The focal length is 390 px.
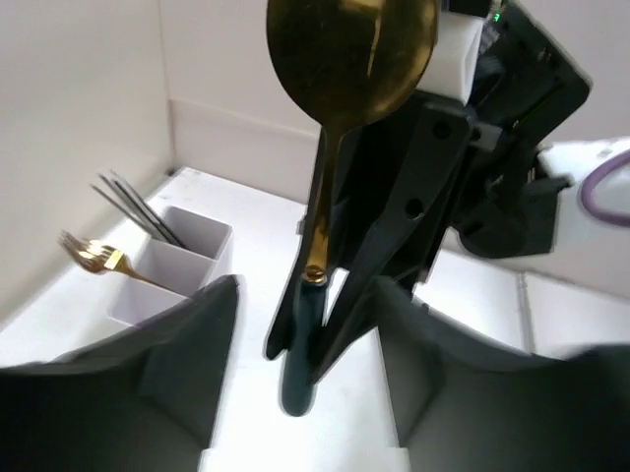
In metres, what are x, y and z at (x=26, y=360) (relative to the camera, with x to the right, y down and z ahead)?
(-0.354, 0.144, 0.463)

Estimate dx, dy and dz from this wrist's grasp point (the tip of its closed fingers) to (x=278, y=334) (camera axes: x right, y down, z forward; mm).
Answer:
(-10, 21, 5)

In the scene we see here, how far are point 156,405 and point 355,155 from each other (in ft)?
0.42

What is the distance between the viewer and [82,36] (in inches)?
19.12

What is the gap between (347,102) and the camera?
4.53 inches

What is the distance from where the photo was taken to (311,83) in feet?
0.38

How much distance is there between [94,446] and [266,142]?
69.8 cm

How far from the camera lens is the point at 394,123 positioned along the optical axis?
0.558 ft

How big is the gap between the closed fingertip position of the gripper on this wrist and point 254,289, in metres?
0.46

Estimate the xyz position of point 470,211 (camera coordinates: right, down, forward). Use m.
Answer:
(0.096, -0.019, 0.242)

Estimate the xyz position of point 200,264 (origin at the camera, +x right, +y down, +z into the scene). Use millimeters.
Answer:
(-149, 29, 489)

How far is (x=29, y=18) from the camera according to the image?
0.41 metres

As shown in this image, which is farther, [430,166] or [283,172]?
[283,172]

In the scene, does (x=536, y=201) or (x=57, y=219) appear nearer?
(x=536, y=201)

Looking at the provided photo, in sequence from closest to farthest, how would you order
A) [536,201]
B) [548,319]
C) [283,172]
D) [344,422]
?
1. [536,201]
2. [344,422]
3. [548,319]
4. [283,172]

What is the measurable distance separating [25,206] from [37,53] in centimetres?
18.4

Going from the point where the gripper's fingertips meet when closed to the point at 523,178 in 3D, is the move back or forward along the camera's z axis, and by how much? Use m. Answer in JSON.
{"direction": "forward", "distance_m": 0.081}

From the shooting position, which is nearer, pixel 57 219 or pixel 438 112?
pixel 438 112

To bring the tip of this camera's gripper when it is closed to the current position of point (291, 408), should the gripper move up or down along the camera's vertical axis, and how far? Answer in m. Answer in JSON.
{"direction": "down", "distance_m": 0.061}

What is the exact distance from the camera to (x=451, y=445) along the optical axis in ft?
0.24

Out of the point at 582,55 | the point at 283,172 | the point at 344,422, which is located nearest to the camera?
the point at 344,422

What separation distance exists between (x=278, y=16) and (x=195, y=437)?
12.1 centimetres

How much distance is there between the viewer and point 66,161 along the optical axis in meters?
0.52

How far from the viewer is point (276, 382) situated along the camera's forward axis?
1.622 ft

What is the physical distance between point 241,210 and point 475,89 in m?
0.57

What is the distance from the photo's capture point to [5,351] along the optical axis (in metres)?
0.47

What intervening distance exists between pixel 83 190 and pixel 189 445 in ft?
1.91
